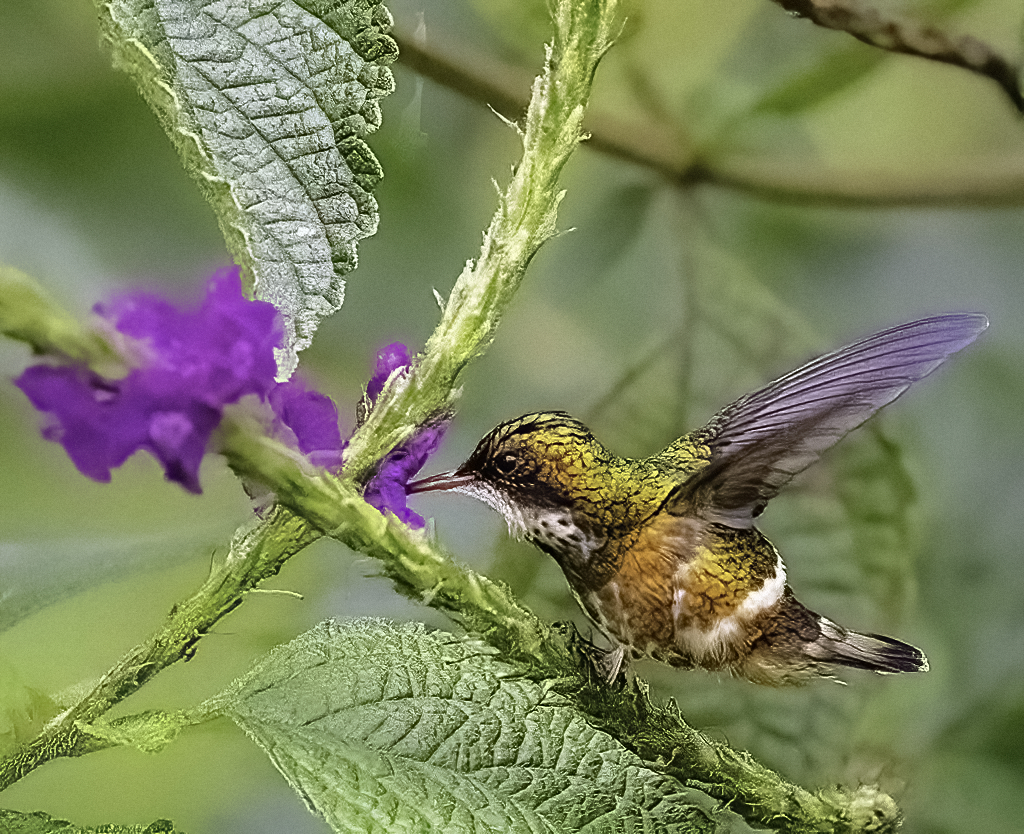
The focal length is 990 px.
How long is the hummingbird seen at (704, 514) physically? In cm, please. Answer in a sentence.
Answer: Taking its longest dimension, the hummingbird seen at (704, 514) measures about 8.3 cm.
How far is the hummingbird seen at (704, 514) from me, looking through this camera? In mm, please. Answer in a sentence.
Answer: The range from the camera to the hummingbird seen at (704, 514) is 138 mm.
